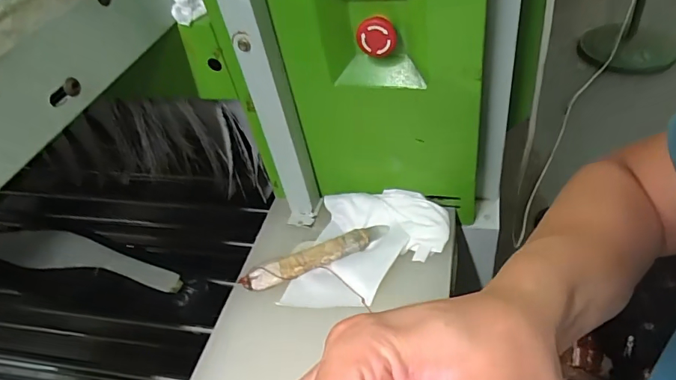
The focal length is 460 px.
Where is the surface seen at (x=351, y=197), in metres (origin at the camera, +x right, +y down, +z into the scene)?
(0.018, 0.009, 0.566)

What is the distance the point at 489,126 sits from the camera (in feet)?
1.756

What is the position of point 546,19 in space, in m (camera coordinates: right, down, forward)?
(0.240, -0.196, 0.510)

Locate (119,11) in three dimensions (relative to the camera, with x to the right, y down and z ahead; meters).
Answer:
(-0.178, -0.147, 0.404)

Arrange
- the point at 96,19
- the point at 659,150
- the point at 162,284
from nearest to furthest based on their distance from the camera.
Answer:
the point at 659,150, the point at 96,19, the point at 162,284

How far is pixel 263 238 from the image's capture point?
0.585 m

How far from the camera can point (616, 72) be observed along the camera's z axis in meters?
1.913

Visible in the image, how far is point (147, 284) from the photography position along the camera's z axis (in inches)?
22.39

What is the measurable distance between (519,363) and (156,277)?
0.502 meters

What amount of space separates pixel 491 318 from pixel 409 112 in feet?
1.107

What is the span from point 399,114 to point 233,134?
227 millimetres

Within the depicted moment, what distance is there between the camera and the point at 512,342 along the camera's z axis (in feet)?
0.553

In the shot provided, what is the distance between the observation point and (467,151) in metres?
0.508

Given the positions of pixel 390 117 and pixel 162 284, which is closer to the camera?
pixel 390 117

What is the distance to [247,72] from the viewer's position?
460mm

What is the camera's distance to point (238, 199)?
698 millimetres

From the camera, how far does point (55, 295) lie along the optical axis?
0.590 meters

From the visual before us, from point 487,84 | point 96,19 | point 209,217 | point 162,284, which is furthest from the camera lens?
point 209,217

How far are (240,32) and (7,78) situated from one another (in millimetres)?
178

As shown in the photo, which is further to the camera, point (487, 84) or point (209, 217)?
point (209, 217)

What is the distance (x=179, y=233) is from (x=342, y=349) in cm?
53.9

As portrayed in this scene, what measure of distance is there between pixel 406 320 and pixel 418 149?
1.205 ft
